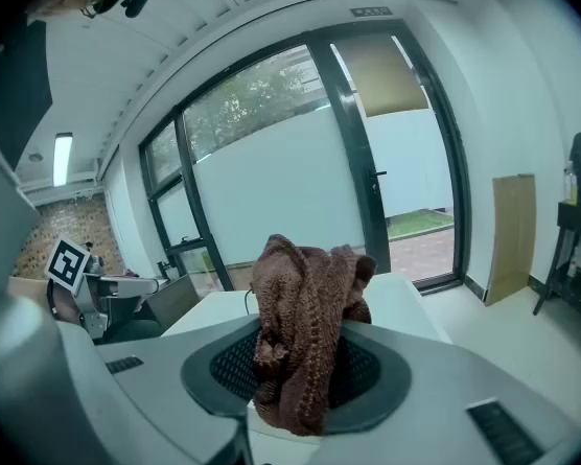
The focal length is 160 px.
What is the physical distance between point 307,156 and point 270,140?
14.10 inches

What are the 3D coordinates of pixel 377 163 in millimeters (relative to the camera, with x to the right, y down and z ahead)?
(669, -542, 1067)

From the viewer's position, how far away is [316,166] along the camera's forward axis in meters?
1.210

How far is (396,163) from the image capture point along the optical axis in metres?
1.026

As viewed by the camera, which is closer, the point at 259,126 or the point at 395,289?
the point at 395,289

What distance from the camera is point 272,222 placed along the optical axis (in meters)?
1.422

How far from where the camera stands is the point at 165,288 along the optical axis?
1040 millimetres

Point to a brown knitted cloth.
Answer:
(301,328)

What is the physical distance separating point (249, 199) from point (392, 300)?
1351 mm

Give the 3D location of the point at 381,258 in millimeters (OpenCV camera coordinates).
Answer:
(774, 220, 1202)

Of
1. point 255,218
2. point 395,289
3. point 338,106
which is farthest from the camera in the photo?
point 255,218

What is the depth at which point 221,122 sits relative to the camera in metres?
1.308

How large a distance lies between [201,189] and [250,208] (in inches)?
24.28

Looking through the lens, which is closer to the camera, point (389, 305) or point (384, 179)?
point (389, 305)

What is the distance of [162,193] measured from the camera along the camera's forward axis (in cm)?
165.1

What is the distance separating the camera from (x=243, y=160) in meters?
1.344

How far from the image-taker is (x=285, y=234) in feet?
4.660

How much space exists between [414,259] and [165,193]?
279.9cm
